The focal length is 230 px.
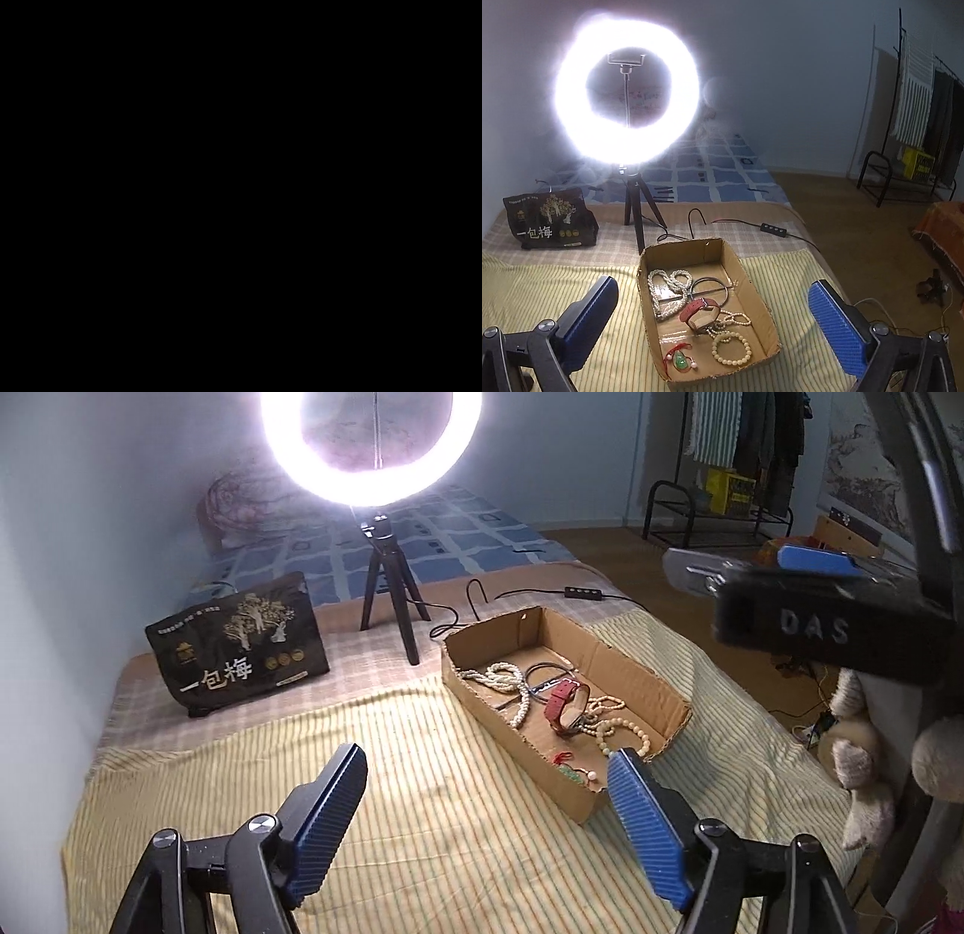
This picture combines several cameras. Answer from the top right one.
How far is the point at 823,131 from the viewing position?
5.858 feet

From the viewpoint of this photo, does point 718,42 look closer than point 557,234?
No

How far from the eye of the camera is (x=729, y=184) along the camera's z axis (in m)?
0.873

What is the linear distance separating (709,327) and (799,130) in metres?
1.751

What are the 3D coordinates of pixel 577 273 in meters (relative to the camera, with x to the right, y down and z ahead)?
(-0.303, 0.159, 0.392)

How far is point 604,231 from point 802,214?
3.777ft

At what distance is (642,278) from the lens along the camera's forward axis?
361 mm

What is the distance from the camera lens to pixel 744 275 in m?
0.380

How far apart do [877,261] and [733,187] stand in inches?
35.01

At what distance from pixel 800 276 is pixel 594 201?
63.7 centimetres

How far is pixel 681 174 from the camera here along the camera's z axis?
91.9 cm

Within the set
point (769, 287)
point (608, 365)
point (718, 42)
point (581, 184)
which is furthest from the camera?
point (718, 42)

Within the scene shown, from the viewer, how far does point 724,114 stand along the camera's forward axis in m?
1.629

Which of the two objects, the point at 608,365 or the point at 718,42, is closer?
the point at 608,365

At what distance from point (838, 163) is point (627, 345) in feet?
7.029

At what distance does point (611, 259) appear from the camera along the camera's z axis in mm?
445

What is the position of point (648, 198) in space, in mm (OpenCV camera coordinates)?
(-175, 6, 518)

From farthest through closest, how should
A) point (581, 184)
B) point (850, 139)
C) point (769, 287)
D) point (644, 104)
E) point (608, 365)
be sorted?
point (850, 139) > point (581, 184) > point (769, 287) > point (644, 104) > point (608, 365)

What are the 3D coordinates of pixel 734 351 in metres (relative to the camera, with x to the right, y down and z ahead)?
(0.021, 0.235, 0.294)

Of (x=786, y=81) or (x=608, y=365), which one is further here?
(x=786, y=81)

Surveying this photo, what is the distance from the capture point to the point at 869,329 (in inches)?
2.49

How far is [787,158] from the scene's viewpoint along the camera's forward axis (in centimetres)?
188.0

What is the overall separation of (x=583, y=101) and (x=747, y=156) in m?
0.937
